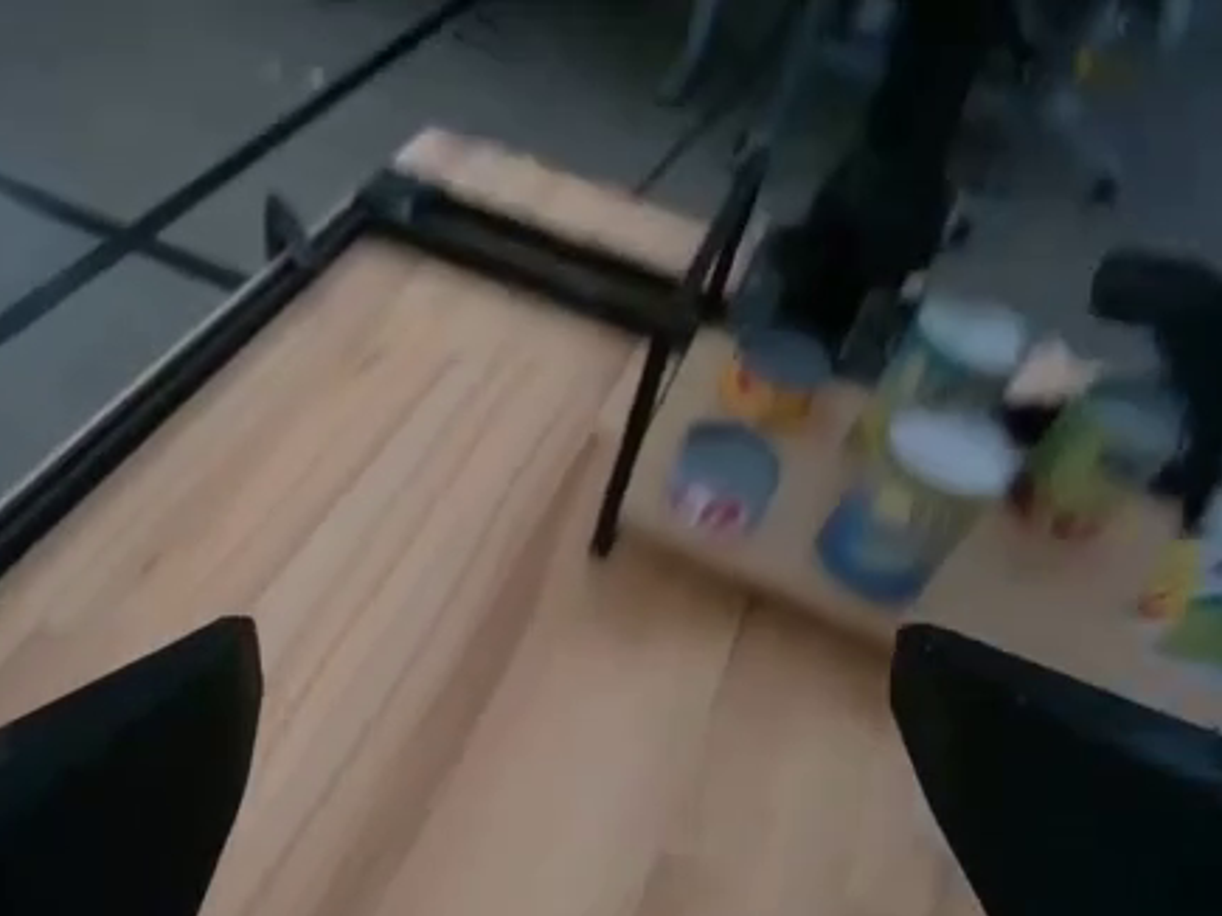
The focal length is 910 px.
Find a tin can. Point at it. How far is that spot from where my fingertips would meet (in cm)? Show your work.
Where the fingertips would meet: pixel (598, 673), depth ≈ 11.0 cm
Tin can: pixel (723, 473), depth ≈ 52.4 cm
Forward = object depth − fingertip depth = 52.4 − 11.0 = 41.4 cm
Right of the fingertips ≈ 11.0 cm
Down from the fingertips ≈ -4.3 cm
Straight-line distance = √(forward² + right² + down²) = √(41.4² + 11.0² + (-4.3)²) = 43.1 cm
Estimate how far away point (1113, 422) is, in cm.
51.9
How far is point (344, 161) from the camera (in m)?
2.411
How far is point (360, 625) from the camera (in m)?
0.516
